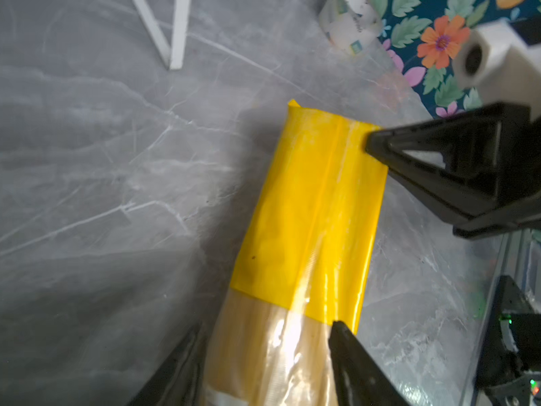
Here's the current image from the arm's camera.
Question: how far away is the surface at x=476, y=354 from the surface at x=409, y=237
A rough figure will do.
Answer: Approx. 15 cm

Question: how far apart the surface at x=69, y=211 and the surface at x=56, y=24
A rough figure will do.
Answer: Approx. 15 cm

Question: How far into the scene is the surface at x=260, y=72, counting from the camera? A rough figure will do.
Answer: Approx. 28 cm

